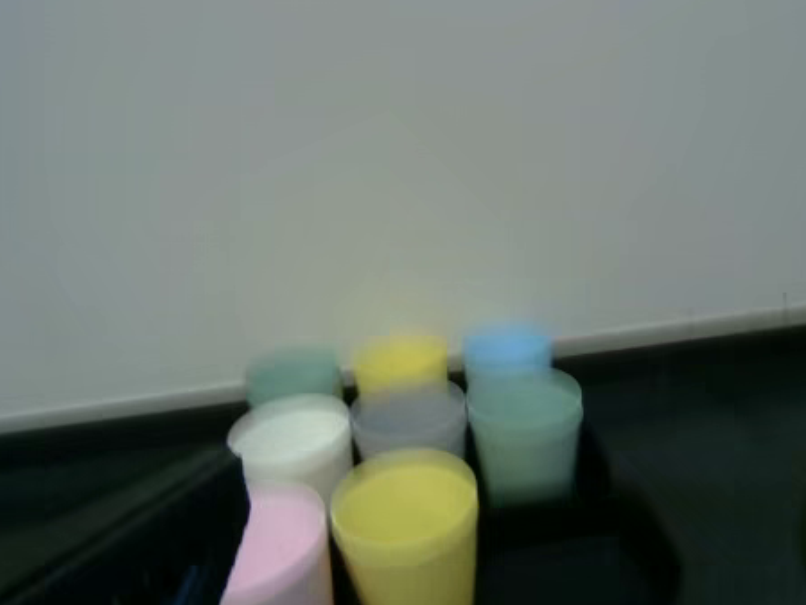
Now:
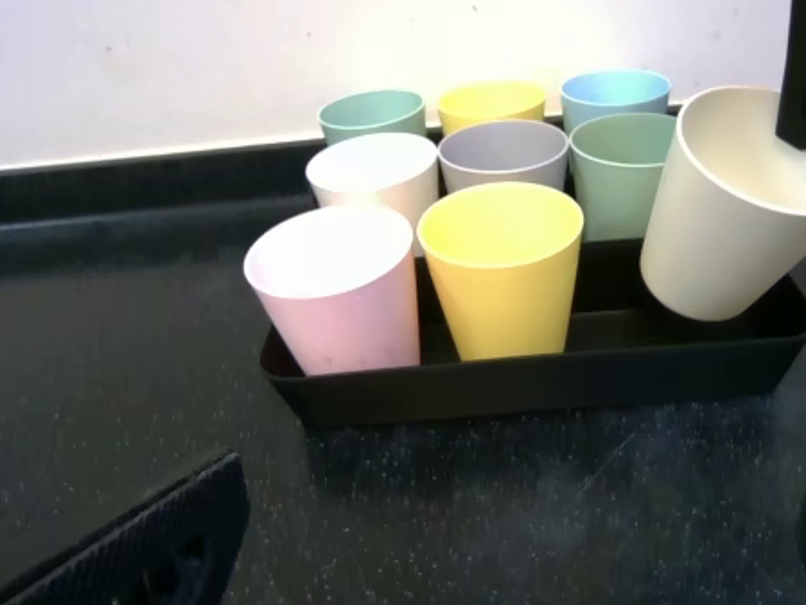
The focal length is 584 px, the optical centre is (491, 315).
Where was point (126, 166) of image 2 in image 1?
[39, 426]
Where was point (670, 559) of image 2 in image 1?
out of view
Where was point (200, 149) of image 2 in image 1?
[118, 405]
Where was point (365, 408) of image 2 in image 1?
out of view
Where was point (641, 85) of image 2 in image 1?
[527, 340]
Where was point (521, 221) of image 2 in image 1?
[425, 492]
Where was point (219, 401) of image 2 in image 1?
out of view
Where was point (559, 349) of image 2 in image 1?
out of view
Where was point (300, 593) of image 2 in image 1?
out of view
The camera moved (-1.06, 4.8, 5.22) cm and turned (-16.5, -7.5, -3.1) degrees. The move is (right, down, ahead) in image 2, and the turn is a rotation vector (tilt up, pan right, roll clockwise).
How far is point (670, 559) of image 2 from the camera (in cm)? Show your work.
Same point in image 1: out of view, so can't triangulate
Depth by eye ≈ 22.6 cm
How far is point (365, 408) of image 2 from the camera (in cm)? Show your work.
Same point in image 1: out of view, so can't triangulate
Depth by eye ≈ 27.4 cm
